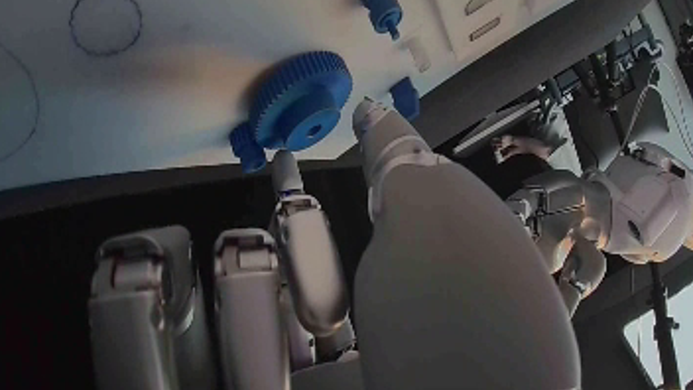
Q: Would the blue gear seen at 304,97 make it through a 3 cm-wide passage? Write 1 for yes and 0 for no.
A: 0
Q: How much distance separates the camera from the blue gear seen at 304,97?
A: Close to 13.3 cm.
